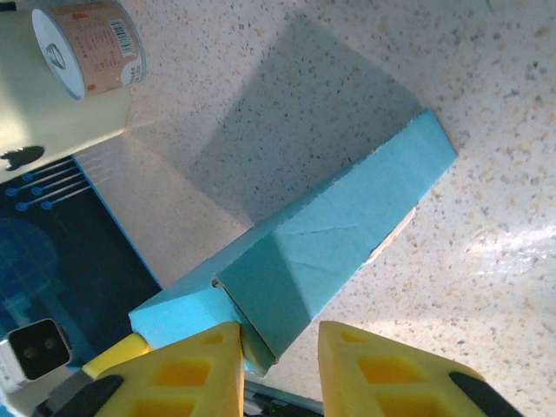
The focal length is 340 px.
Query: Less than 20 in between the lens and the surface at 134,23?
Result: Yes.
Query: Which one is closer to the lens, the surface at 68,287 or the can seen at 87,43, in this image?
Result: The can seen at 87,43.
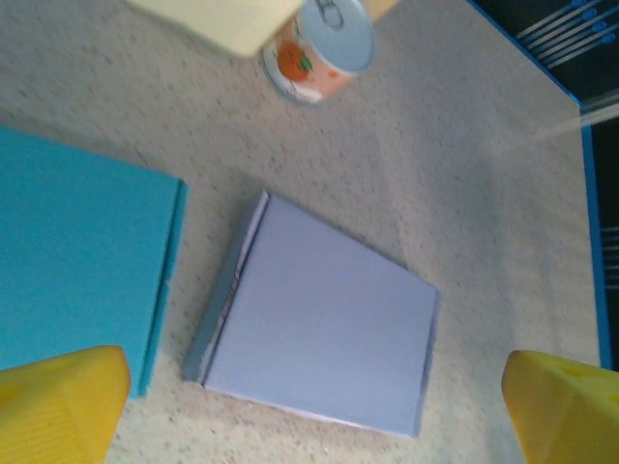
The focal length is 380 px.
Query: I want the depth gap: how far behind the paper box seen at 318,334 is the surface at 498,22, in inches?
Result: Approx. 13.1 in.
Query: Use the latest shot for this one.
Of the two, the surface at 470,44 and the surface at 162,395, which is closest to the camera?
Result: The surface at 162,395.
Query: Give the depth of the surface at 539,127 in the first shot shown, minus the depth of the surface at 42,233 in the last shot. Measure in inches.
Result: -2.2 in.
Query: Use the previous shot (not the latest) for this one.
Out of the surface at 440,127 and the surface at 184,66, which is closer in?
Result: The surface at 440,127.
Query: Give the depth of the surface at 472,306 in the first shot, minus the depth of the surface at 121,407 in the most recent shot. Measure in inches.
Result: 4.0 in.
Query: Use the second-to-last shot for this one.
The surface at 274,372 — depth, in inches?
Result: Approx. 19.3 in.
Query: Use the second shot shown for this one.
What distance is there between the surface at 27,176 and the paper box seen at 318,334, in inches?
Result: Approx. 7.8 in.
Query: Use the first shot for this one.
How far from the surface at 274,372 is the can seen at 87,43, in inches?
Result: Approx. 17.9 in.
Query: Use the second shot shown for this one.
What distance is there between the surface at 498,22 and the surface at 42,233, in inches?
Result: Approx. 27.3 in.
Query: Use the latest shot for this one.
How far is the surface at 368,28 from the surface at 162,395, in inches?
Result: Approx. 12.3 in.
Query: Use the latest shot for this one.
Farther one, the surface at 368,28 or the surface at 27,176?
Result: The surface at 368,28.
